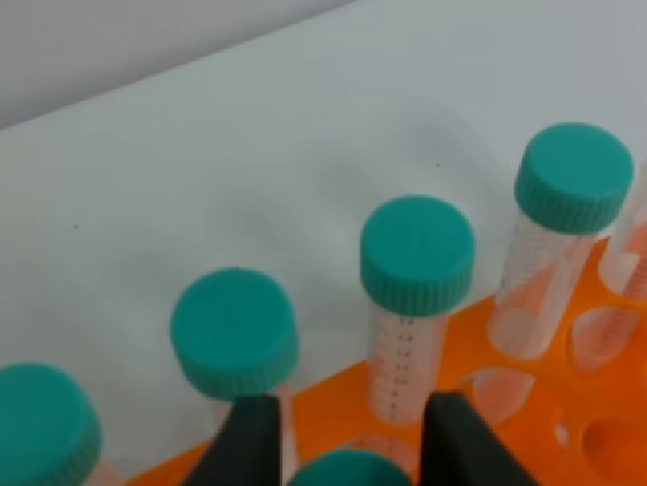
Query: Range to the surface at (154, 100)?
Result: The camera is separated from the surface at (154, 100) by 14.9 inches.
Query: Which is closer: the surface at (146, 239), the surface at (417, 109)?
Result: Looking at the surface at (146, 239) and the surface at (417, 109), the camera sits closer to the surface at (146, 239).
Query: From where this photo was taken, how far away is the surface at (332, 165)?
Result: The surface at (332, 165) is at a depth of 14.0 inches.
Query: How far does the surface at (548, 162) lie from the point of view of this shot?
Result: Measured from the camera, the surface at (548, 162) is 7.1 inches away.
